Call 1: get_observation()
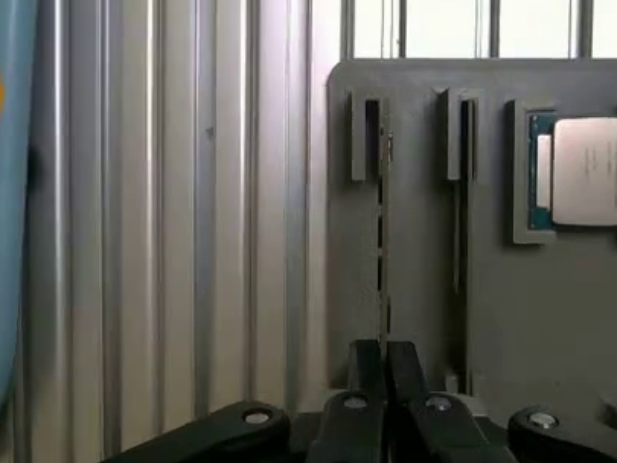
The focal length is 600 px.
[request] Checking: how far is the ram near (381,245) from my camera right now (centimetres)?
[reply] 24.9
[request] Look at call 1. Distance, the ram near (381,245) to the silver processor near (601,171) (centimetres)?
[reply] 9.1
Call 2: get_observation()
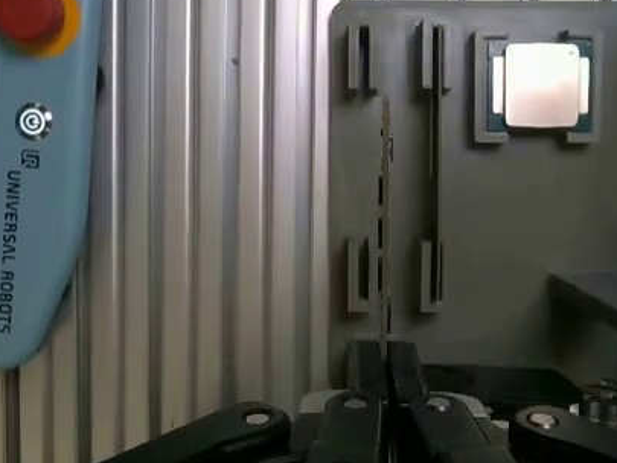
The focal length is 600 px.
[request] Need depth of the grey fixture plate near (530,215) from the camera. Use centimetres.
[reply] 31.1
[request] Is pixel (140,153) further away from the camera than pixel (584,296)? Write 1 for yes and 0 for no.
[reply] 1
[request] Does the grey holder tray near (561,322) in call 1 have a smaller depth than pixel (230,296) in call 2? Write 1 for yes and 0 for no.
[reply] 1
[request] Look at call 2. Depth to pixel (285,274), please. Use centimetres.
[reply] 32.7
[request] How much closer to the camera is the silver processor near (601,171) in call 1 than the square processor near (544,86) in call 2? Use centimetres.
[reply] 6.4
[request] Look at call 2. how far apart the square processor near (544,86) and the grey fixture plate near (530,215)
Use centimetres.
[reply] 6.7
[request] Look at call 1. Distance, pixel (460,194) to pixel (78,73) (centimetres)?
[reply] 16.9
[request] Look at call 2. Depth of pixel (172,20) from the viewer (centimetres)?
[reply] 31.8
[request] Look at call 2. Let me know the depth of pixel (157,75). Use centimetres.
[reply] 32.5
